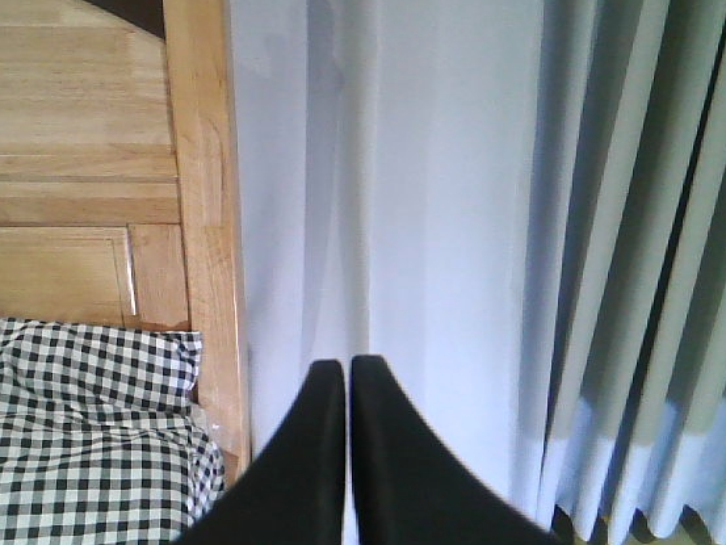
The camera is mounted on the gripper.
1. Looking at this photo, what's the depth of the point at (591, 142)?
38.6 inches
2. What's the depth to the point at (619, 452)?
47.8 inches
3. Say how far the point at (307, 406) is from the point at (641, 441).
47.6 inches
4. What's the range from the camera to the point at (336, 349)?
37.2 inches
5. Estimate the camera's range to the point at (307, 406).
3.8 inches
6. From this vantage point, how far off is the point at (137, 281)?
31.4 inches
